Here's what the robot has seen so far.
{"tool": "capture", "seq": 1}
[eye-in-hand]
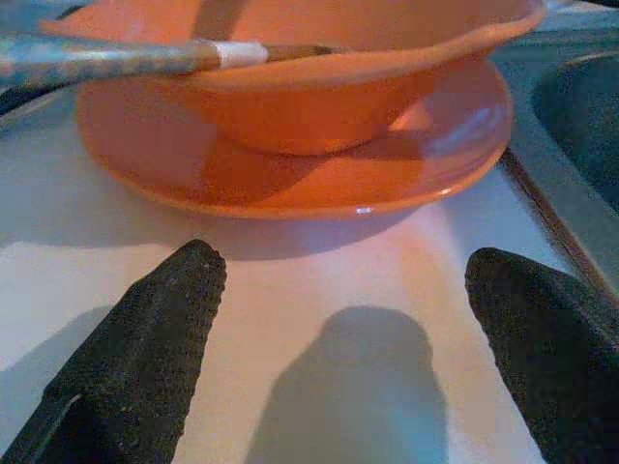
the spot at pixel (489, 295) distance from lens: 3.6 inches.
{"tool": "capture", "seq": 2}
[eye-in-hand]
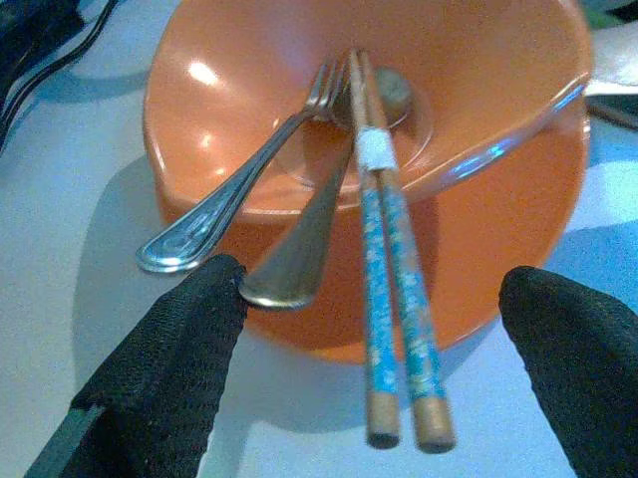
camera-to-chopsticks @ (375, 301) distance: 3.7 inches.
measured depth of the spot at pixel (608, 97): 7.9 inches.
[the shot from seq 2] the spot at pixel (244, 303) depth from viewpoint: 3.7 inches.
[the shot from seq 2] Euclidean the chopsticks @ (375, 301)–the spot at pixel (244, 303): 1.2 inches.
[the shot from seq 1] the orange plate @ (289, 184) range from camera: 6.2 inches.
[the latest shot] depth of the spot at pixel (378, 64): 9.0 inches.
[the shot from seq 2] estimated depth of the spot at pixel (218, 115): 8.0 inches.
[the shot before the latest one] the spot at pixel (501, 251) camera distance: 3.6 inches.
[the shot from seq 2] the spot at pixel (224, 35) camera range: 8.5 inches.
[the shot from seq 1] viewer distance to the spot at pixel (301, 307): 4.9 inches.
